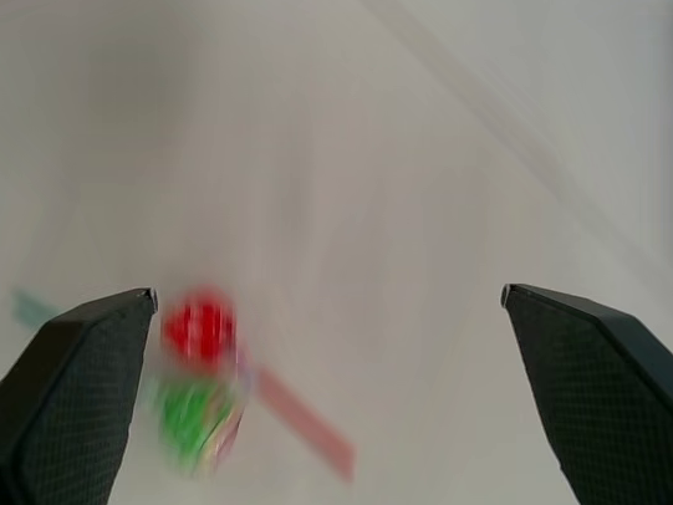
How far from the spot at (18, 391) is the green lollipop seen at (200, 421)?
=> Around 3.3 inches
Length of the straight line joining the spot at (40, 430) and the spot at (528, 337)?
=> Around 3.3 inches
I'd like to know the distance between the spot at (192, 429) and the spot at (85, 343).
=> Around 3.0 inches
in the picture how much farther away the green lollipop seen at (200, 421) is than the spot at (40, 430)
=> Around 3.2 inches
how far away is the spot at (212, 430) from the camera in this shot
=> Around 5.4 inches
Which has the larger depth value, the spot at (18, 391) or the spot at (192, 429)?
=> The spot at (192, 429)
